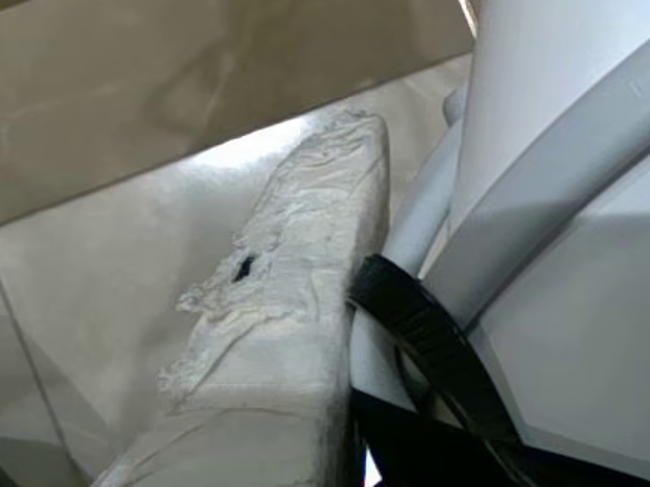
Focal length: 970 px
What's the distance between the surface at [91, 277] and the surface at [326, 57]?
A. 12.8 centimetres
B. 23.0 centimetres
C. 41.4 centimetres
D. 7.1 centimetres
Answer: B
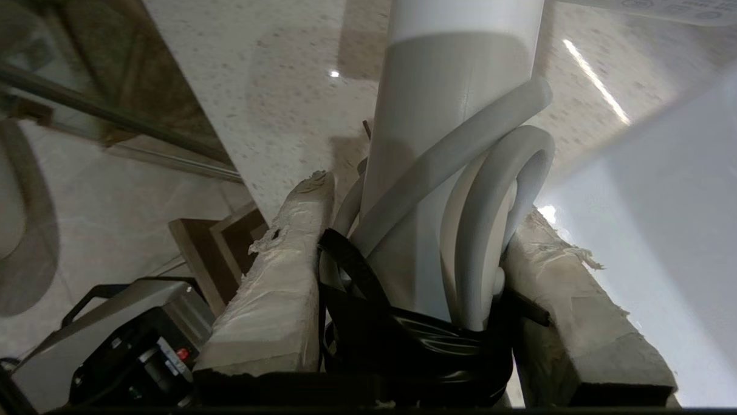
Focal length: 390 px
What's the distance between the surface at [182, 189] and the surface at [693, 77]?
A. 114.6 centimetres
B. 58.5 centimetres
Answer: A
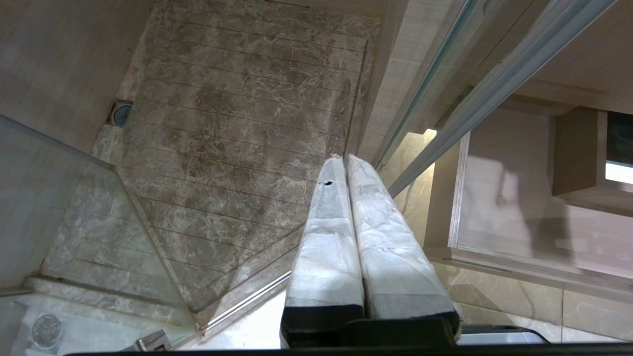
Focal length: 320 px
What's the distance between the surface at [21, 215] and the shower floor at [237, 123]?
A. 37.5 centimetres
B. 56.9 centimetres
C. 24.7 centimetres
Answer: B
